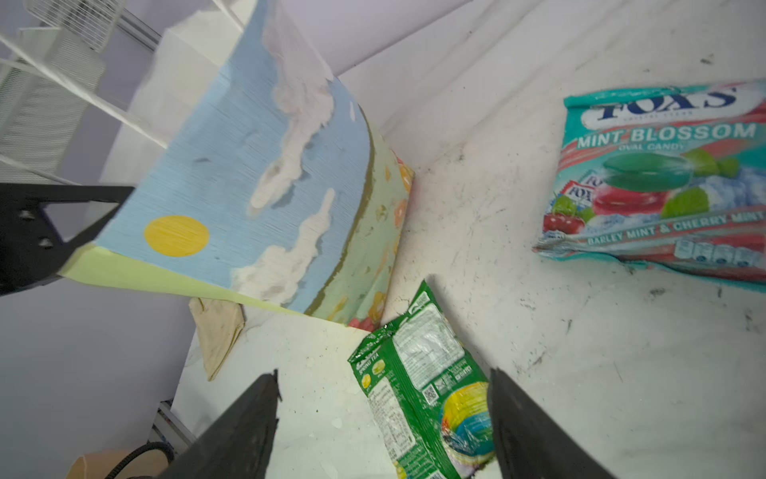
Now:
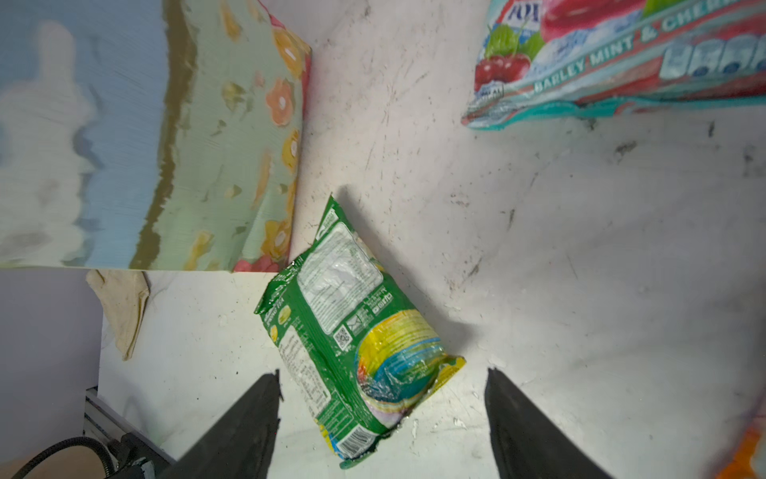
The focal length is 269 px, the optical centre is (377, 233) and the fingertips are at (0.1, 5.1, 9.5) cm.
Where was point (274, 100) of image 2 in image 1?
[397, 212]
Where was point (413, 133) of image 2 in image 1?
[492, 247]
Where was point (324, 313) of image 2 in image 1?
[416, 372]
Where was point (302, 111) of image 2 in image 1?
[405, 215]
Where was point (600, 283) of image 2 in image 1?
[640, 390]
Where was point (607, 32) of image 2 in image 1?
[637, 221]
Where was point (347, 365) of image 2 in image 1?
[432, 417]
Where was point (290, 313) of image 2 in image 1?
[384, 367]
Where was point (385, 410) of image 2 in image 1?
[461, 462]
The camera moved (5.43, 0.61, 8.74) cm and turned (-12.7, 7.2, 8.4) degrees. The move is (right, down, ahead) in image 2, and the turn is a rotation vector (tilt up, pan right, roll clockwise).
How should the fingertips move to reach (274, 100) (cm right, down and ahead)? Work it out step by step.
Match in image 1: (397, 212)
Lens distortion: small
Corrected for the turn = (397, 212) rotated by (12.7, -7.2, -8.4) degrees = (355, 150)
Parallax in x = 355 − 274 = 81 px
Pixels from centre = 355 − 377 = -22 px
Depth = (focal length × move right − pixels from centre × move ahead) ÷ parallax = (269 × 5.43 − (-22) × 8.74) ÷ 81 = (1460.67 − (-192.28)) ÷ 81 = 1652.95 ÷ 81 = 20.4 cm
Right of the camera ≈ -7.9 cm
Down from the camera ≈ -9.4 cm
From the fingertips = (right, down, depth) − fingertips = (-7.9, -9.4, 20.4) − (0.1, 5.1, 9.5) = (-8.0, -14.5, 10.9) cm
If I closed now, would that point be between the fingertips? no
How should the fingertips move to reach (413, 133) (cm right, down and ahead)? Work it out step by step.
Match in image 1: (492, 247)
Lens distortion: small, but non-square pixels can throw off triangulation
Depth by eye ≈ 20.2 cm
Right of the camera ≈ 2.7 cm
Down from the camera ≈ -7.0 cm
From the fingertips = (right, down, depth) − fingertips = (2.7, -7.0, 20.2) − (0.1, 5.1, 9.5) = (2.6, -12.1, 10.7) cm
If I closed now, would that point be between the fingertips? no
